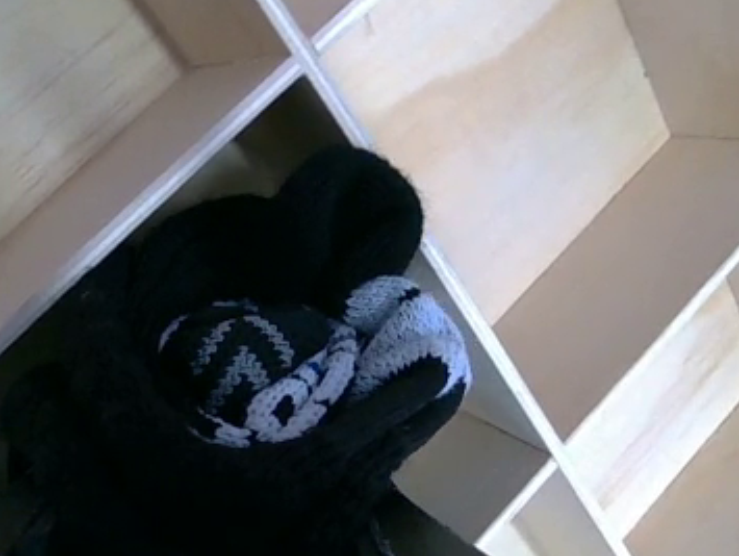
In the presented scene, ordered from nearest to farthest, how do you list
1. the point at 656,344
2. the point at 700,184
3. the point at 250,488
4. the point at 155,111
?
the point at 250,488, the point at 155,111, the point at 656,344, the point at 700,184

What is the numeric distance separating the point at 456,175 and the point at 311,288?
0.092 metres

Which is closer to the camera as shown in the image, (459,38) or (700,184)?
(459,38)

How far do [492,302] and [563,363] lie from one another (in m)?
0.028

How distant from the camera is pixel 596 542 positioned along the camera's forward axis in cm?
21.5

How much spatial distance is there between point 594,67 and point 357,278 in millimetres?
132

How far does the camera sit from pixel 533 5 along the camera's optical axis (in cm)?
22.2

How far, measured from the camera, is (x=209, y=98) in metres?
0.146

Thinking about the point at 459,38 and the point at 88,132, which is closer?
the point at 88,132

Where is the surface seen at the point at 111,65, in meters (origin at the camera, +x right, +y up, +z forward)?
(-0.052, 0.043, 0.163)

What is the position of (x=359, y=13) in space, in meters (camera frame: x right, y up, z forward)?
(-0.002, 0.044, 0.143)

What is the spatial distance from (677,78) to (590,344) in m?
0.081

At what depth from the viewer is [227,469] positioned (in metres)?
0.104

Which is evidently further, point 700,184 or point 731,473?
point 731,473

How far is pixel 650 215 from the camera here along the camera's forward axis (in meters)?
0.238

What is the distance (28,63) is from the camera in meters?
0.155

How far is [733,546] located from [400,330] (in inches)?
7.73

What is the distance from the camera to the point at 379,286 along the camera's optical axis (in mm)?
134

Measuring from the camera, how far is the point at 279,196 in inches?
5.46

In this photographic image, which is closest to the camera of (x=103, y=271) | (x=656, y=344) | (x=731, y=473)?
(x=103, y=271)

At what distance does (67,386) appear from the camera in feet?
0.379

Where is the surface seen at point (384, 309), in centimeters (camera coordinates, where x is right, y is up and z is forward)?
(0.2, -0.5, 13.2)

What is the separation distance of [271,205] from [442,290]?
4.3 cm
